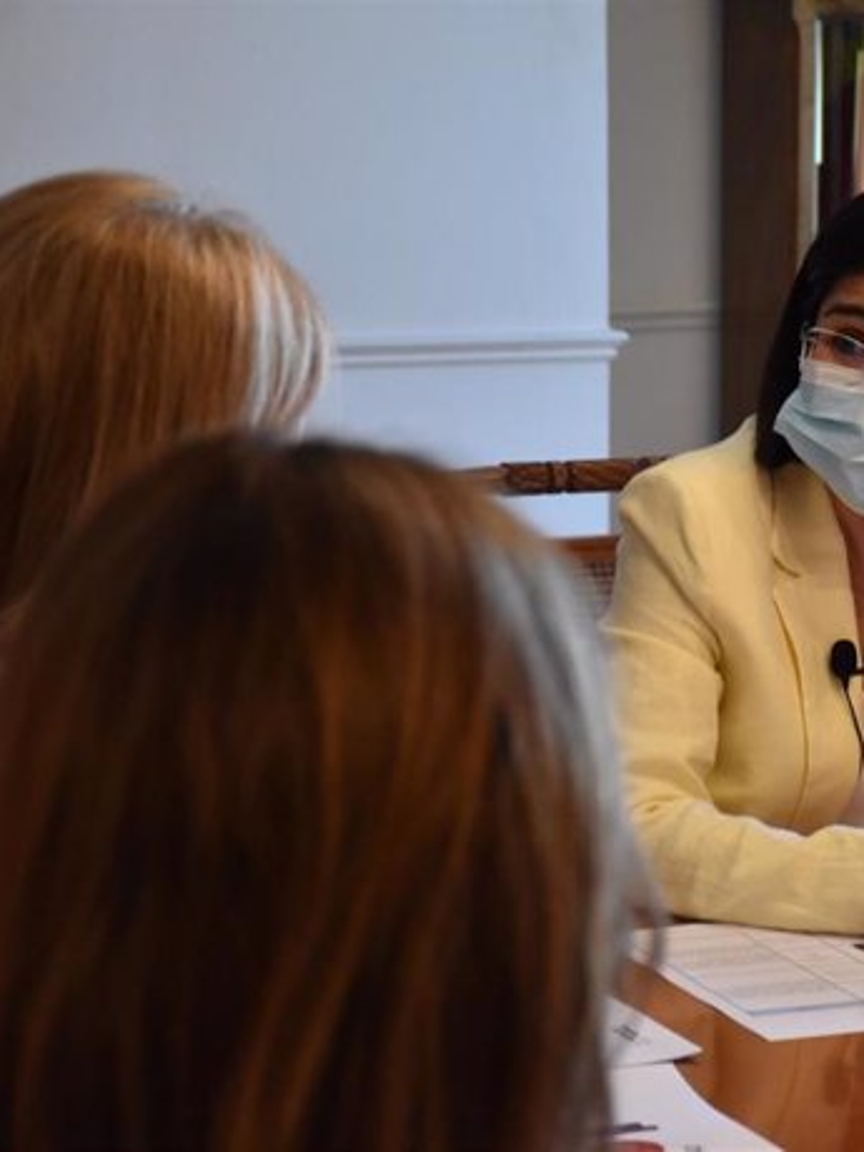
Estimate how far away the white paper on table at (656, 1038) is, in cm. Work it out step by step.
Edges: (608, 1049), (700, 1049)
True size: about 4.8 cm
Apparent size = 700 - 608 = 92 px
Focal length: about 5240 px
Distance = focal length * true size / apparent size = 5240 * 4.8 / 92 = 273.4 cm
